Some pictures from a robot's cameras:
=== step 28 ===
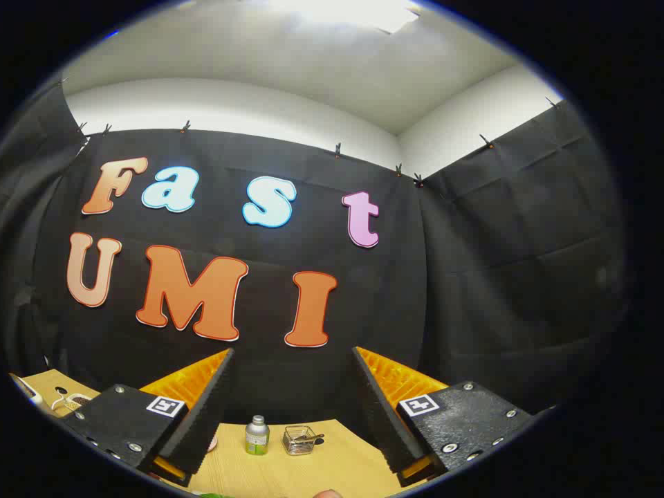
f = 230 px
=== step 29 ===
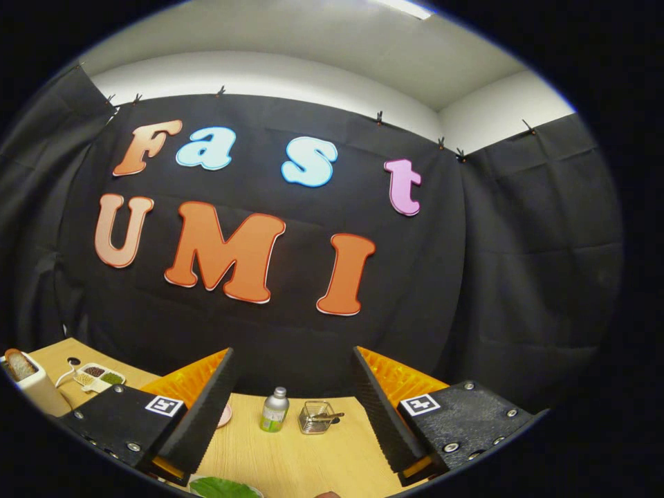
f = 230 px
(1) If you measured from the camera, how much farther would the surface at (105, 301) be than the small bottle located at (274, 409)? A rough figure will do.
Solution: The gap is 15 centimetres.
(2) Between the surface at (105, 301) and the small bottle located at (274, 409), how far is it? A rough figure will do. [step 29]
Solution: Best guess: 79 centimetres.
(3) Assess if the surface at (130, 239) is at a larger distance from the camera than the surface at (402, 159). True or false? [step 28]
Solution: false
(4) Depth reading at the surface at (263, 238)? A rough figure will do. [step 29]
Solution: Estimated at 72 centimetres.
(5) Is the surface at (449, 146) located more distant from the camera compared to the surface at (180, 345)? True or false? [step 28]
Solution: true
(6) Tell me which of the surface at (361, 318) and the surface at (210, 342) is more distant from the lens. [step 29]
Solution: I think the surface at (361, 318).
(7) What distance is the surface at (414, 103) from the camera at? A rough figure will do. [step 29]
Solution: Approximately 192 centimetres.
